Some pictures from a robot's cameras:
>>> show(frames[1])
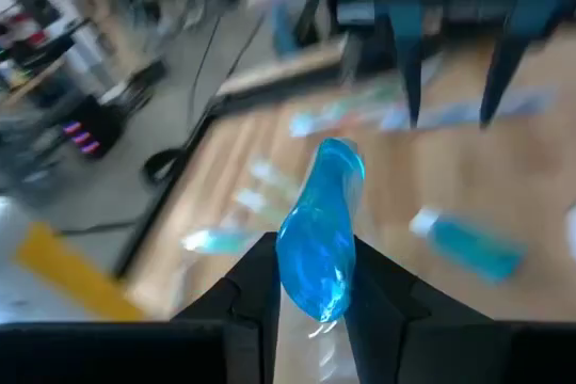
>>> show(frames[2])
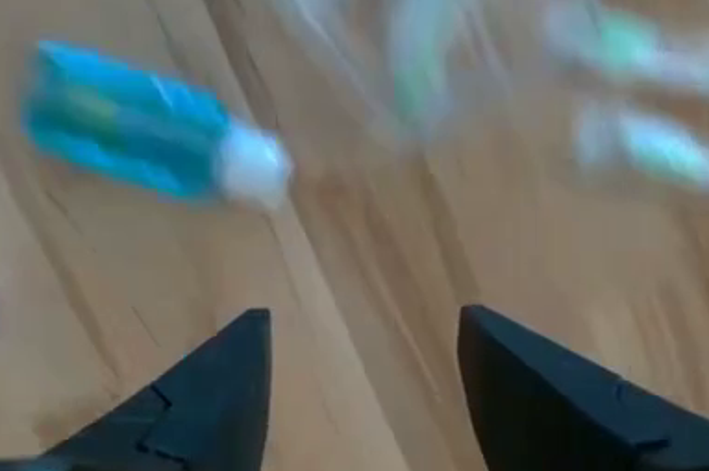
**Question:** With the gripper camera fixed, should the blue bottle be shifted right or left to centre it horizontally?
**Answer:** Right

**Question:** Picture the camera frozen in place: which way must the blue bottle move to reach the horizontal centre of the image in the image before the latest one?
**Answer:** Left

